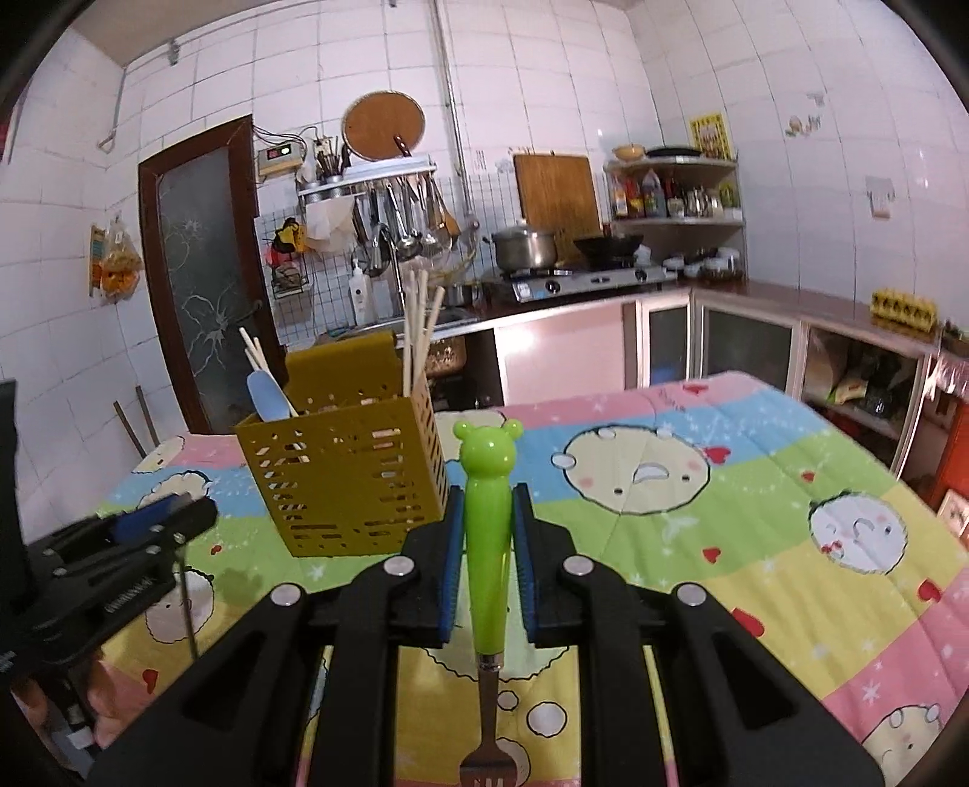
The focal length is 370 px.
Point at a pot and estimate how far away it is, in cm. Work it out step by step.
Location: (522, 247)
Edge pixels: (494, 250), (555, 244)
Span in the image = √((555 − 494)² + (250 − 244)²) = 61 px
Physical span ≈ 23.0 cm
Distance = focal length × physical span ÷ span in the image = 370 × 23.0 ÷ 61 = 139.5 cm
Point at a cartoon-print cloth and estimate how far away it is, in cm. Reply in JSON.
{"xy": [714, 482], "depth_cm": 27.6}
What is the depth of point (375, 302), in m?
1.521
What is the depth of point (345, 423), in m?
0.244
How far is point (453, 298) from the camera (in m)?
1.524
